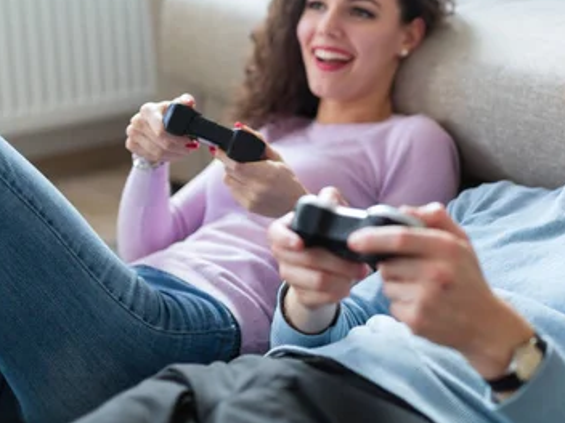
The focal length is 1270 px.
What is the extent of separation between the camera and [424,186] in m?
1.80

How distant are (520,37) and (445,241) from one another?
957 mm

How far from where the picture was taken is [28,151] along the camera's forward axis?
321 centimetres

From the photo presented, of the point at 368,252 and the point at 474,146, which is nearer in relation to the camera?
the point at 368,252

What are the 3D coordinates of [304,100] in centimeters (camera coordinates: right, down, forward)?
(3, -18, 202)

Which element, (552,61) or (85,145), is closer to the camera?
(552,61)

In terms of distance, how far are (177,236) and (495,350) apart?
0.91 metres

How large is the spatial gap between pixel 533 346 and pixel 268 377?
10.2 inches

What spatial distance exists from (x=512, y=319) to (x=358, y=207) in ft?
2.56

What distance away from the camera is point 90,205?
2.89m

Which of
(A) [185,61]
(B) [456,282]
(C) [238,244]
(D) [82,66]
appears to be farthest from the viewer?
(D) [82,66]

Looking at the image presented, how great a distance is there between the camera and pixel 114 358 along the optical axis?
1532 mm

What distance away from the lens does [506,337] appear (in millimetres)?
1036

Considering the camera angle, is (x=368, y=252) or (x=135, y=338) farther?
(x=135, y=338)

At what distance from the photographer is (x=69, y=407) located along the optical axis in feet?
5.07

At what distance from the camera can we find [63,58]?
121 inches

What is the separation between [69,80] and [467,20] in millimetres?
1337

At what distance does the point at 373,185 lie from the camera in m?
1.83

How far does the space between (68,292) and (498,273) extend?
1.65 feet

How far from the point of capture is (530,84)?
1800 mm

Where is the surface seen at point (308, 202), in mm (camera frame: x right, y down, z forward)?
(23, -8, 1118)

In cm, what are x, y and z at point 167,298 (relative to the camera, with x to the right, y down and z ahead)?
(-14, 11, 158)

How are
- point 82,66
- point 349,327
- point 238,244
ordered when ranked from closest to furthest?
point 349,327, point 238,244, point 82,66
